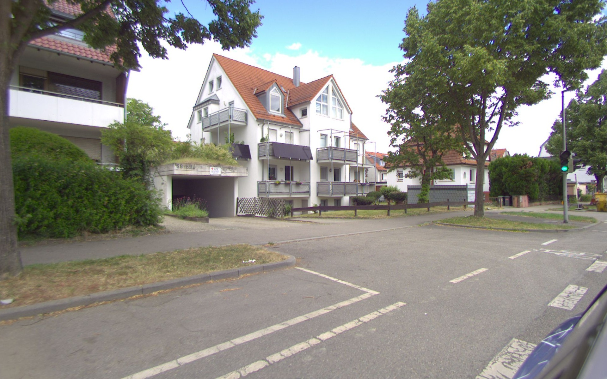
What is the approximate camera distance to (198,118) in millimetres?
29455

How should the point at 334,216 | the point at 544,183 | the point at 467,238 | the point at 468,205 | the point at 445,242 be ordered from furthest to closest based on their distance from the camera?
1. the point at 544,183
2. the point at 468,205
3. the point at 334,216
4. the point at 467,238
5. the point at 445,242

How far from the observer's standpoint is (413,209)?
17835 mm

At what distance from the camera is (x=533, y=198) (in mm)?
30046

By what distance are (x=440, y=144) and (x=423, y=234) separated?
12070mm

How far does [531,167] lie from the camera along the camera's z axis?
28.0m

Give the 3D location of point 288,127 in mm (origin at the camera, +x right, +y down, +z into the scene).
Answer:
(-876, -4597, 25625)

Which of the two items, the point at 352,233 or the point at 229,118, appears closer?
the point at 352,233

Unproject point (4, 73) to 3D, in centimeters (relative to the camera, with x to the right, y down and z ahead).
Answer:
(-404, -148, 430)

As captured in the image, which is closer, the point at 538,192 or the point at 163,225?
the point at 163,225

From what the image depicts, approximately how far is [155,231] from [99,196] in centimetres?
158

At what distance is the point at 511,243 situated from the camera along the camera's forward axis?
29.4ft

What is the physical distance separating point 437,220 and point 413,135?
7651 millimetres

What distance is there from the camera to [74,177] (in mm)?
7340

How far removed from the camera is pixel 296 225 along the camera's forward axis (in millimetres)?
11876

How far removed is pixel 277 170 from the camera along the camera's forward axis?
24.8 meters

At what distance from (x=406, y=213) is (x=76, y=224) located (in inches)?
561

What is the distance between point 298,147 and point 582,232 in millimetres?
17078

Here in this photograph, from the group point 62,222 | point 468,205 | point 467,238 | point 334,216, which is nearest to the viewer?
point 62,222

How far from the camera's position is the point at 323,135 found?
27274mm

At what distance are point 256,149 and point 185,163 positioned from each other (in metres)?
9.10

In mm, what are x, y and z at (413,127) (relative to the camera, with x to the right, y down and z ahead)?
(6963, -3434, 19212)
